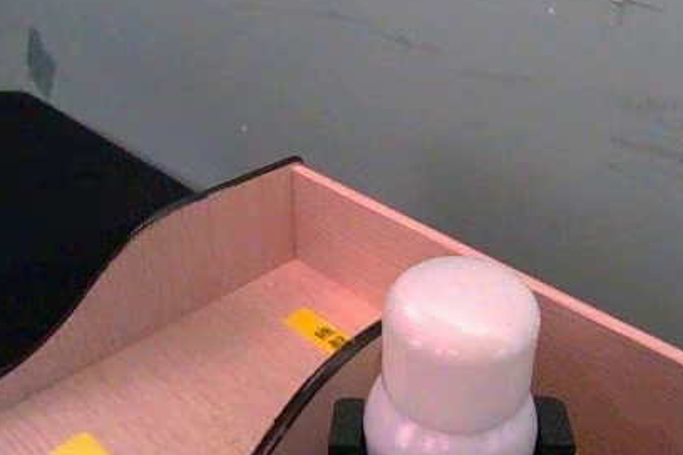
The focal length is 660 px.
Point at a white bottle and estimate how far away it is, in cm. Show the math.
Pixel: (449, 429)
Edge pixels: (365, 410), (534, 415)
Apparent size = √((534 - 365)² + (415 - 410)²) = 169 px
True size ≈ 3.8 cm
Distance from the camera = focal length × true size / apparent size = 660 × 3.8 / 169 = 14.8 cm
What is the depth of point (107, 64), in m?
0.595
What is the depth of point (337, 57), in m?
0.402
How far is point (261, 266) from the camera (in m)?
0.326
